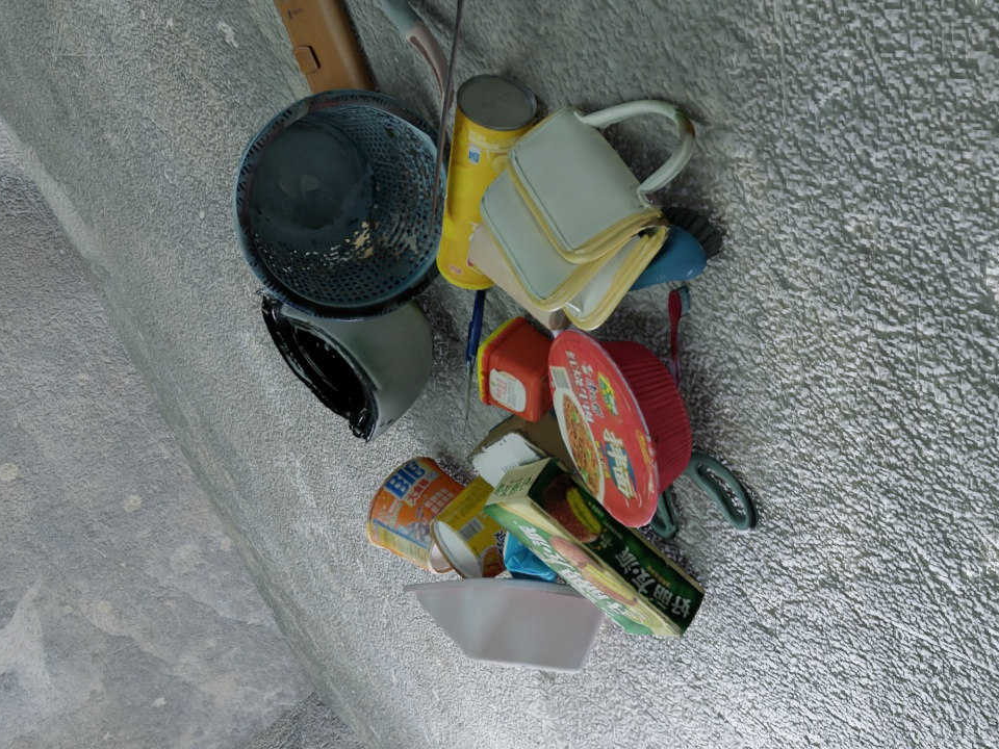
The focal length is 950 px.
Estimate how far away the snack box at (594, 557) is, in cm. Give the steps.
Edges: (504, 474), (686, 629)
True span across the line of sight ≈ 26.2 cm
Span in the image = sqrt((686 - 504)^2 + (629 - 474)^2) = 239 px
Distance = focal length * true span / span in the image = 950 * 26.2 / 239 = 104.1 cm
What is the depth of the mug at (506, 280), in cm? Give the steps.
Edges: (470, 236), (558, 332)
True span across the line of sight ≈ 12.1 cm
Span in the image = sqrt((558 - 470)^2 + (332 - 236)^2) = 130 px
Distance = focal length * true span / span in the image = 950 * 12.1 / 130 = 88.4 cm
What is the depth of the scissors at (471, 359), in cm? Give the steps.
Edges: (485, 290), (465, 429)
True span across the line of sight ≈ 15.4 cm
Span in the image = sqrt((485 - 465)^2 + (429 - 290)^2) = 140 px
Distance = focal length * true span / span in the image = 950 * 15.4 / 140 = 104.5 cm
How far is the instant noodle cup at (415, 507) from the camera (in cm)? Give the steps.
Edges: (427, 456), (412, 562)
True span across the line of sight ≈ 15.4 cm
Span in the image = sqrt((427 - 412)^2 + (562 - 456)^2) = 107 px
Distance = focal length * true span / span in the image = 950 * 15.4 / 107 = 136.7 cm
